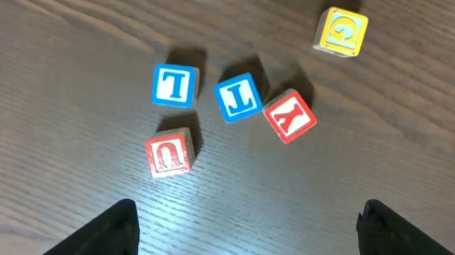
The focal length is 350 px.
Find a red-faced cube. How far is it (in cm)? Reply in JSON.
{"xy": [290, 116], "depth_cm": 26.2}
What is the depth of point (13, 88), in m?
0.290
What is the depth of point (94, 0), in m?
0.285
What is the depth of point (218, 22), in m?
0.286
